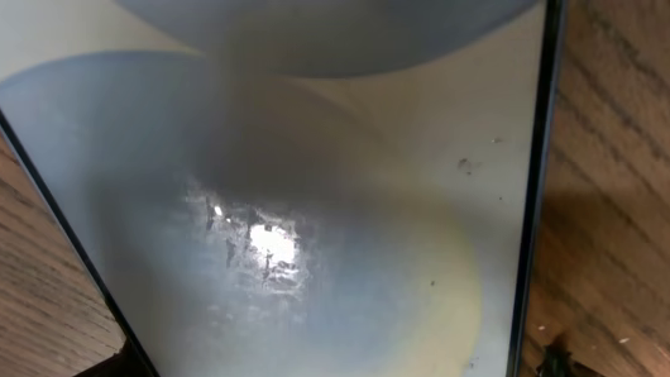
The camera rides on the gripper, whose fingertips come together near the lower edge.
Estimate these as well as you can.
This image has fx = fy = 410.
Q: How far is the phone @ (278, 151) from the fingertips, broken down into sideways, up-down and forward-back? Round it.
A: 1 cm left, 5 cm up, 0 cm back
